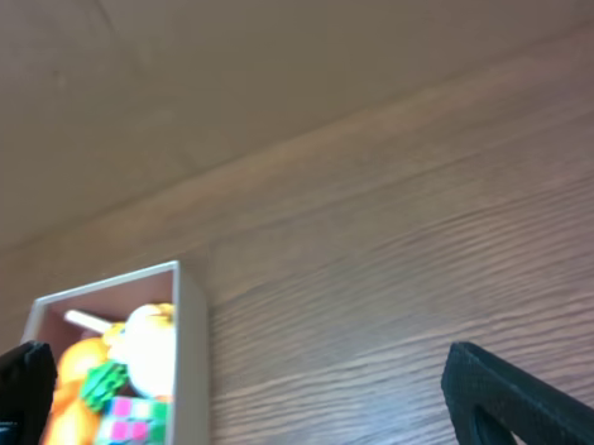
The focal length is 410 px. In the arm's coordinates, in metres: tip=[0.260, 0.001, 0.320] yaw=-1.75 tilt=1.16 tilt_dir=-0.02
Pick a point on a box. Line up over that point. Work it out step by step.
Box: pixel (108, 298)
Spot straight below the gripper: below the picture
Error right in the picture ≈ -0.275 m
Error up in the picture ≈ 0.210 m
Picture right, in the arm's axes = (cos(yaw), sin(yaw)) = (cos(-1.75), sin(-1.75)) = (-0.178, -0.984)
Picture up, in the arm's axes = (-sin(yaw), cos(yaw)) = (0.984, -0.178)
Move = error right * picture right + error up * picture up = -0.275 * (-0.178, -0.984) + 0.210 * (0.984, -0.178) = (0.256, 0.233) m
Target = tip + move = (0.260, 0.001) + (0.256, 0.233) = (0.516, 0.234) m
Distance to move = sqrt(0.256^2 + 0.233^2) = 0.346 m
Lined up to begin with (within 0.02 m)? 0.346 >= 0.02, so no
